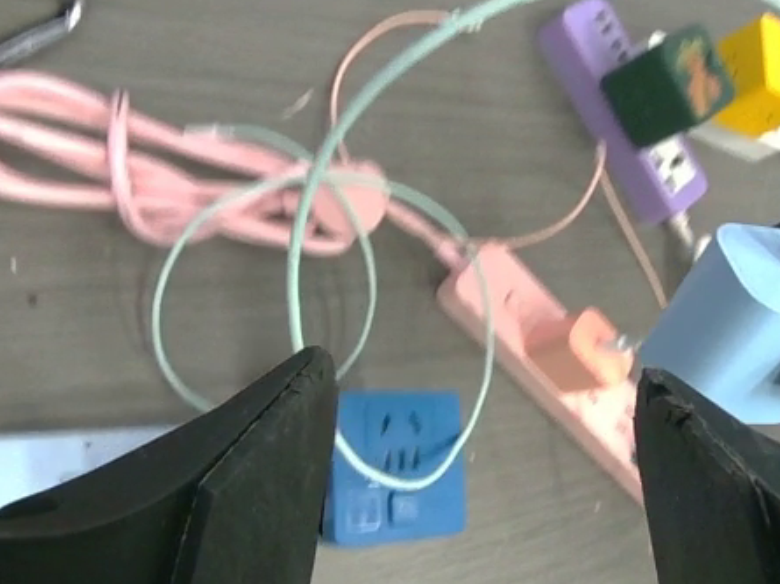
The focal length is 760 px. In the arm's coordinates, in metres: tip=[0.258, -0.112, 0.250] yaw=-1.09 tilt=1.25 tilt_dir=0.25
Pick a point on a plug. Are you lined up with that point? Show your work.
Plug: pixel (400, 427)
Going straight down, the gripper lands at: (192, 454)
Gap right in the image ~ 0.061 m
Gap up in the image ~ 0.008 m
Image right, in the arm's axes = (cos(yaw), sin(yaw)) = (cos(-1.09), sin(-1.09)) = (0.462, -0.887)
Image up, in the arm's axes = (-sin(yaw), cos(yaw)) = (0.887, 0.462)
Move = gap right * image right + gap up * image up = 0.061 * (0.462, -0.887) + 0.008 * (0.887, 0.462) = (0.035, -0.050) m
Goal = tip + move = (0.258, -0.112) + (0.035, -0.050) = (0.293, -0.162) m
Distance to move = sqrt(0.035**2 + (-0.050)**2) = 0.061 m
Lined up (within 0.02 m)? 0.061 >= 0.02, so no
